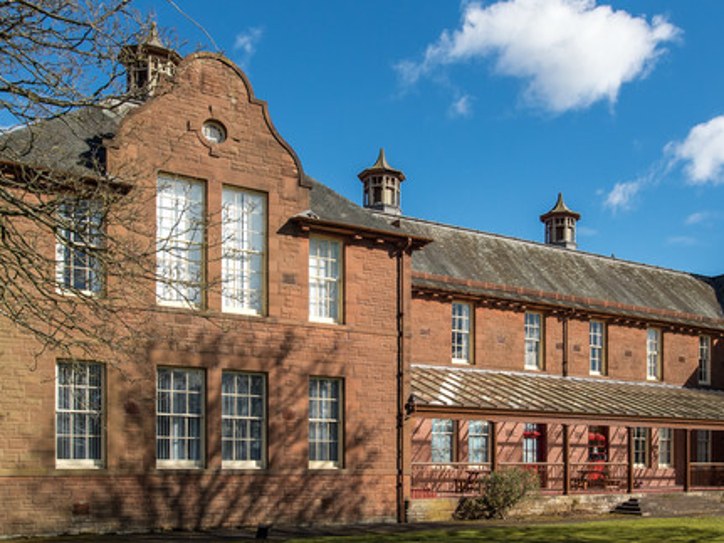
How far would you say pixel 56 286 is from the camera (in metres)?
10.0

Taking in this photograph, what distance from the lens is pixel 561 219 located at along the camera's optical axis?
35.9 metres

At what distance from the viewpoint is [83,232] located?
9581mm

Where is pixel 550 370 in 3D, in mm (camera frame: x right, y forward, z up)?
(6146, 29112, -3235)

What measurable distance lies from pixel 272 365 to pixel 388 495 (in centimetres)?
453

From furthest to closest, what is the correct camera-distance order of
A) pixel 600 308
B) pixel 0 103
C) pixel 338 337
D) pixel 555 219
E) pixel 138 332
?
1. pixel 555 219
2. pixel 600 308
3. pixel 338 337
4. pixel 138 332
5. pixel 0 103

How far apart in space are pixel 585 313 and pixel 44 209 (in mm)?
23438

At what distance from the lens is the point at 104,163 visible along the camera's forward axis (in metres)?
19.1

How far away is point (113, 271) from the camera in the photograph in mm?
9753

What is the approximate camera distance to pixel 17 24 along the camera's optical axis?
9428 mm

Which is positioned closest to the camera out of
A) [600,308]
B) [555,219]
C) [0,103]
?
[0,103]

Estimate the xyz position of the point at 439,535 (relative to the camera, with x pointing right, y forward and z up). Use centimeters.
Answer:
(154, 1780, -524)

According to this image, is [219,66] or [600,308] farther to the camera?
[600,308]

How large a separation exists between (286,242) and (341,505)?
624 centimetres

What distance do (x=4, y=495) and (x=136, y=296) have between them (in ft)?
14.4

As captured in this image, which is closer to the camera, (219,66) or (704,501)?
(219,66)

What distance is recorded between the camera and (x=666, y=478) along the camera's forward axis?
1211 inches

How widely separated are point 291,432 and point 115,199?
11.2m

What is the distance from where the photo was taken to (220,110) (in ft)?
66.5

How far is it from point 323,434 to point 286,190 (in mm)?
5733

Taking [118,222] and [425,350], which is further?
[425,350]

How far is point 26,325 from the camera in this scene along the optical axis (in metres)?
9.47

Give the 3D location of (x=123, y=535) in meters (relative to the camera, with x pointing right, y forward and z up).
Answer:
(-4.61, 17.70, -5.12)
